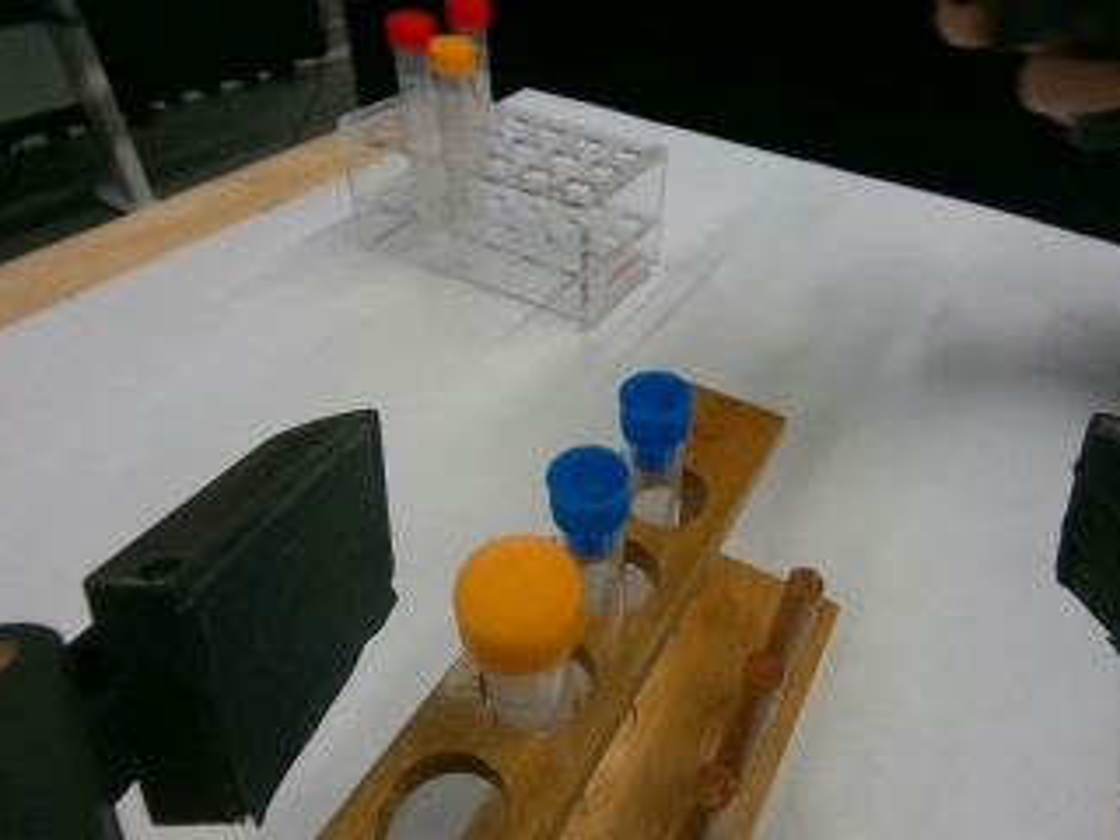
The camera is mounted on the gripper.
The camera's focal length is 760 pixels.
Which item is narrower across in real life, the orange-capped tube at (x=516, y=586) or the blue cap at (x=589, y=477)?
blue cap
where is the blue cap at (x=589, y=477) relative to the orange-capped tube at (x=516, y=586) in camera left/right, up/down, forward/back terms? Measure in centimetres.
right 0.9, up 1.5, forward 2.7
